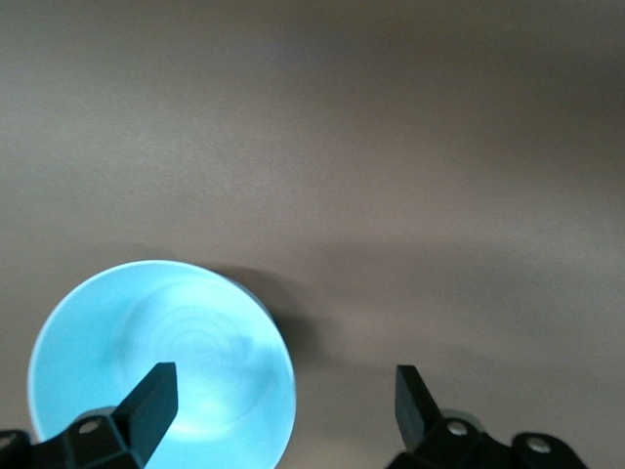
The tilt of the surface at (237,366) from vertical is 87°.
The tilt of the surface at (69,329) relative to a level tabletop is 64°.
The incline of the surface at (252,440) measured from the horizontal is 62°.
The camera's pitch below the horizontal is 86°.
